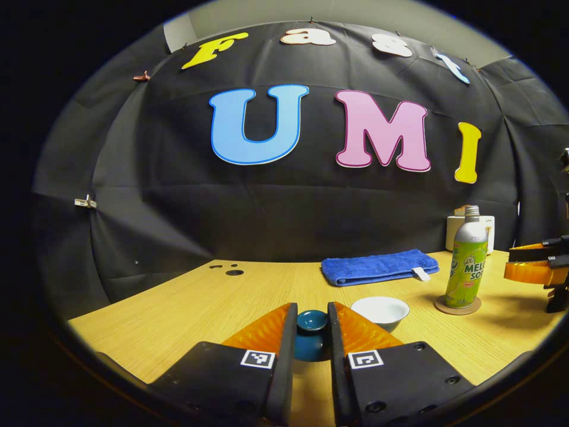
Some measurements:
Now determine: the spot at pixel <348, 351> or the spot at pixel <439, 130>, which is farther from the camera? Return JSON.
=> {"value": "spot at pixel <439, 130>"}
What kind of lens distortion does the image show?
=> Fisheye, with dark rounded corners
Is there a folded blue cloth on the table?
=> Yes
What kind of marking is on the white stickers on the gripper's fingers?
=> Black square tag patterns
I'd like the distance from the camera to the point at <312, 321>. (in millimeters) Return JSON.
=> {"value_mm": 113}
